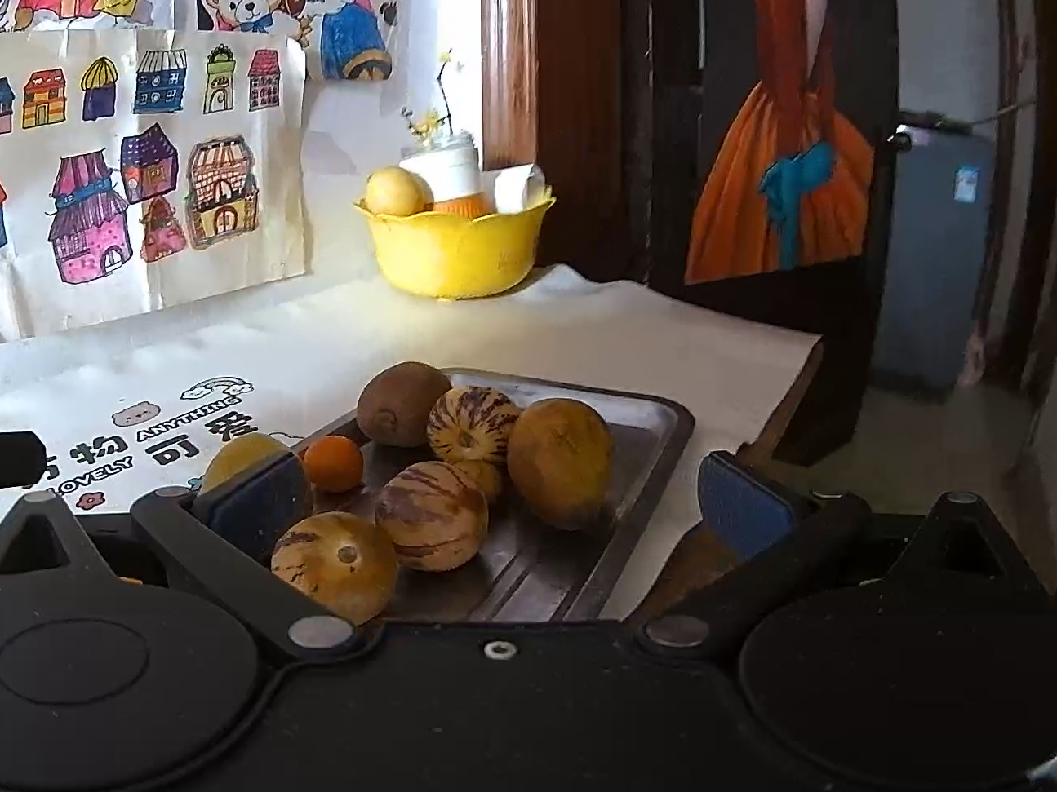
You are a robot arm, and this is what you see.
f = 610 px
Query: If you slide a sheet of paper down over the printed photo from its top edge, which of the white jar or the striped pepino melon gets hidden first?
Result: the white jar
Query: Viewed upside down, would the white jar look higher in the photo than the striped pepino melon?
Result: no
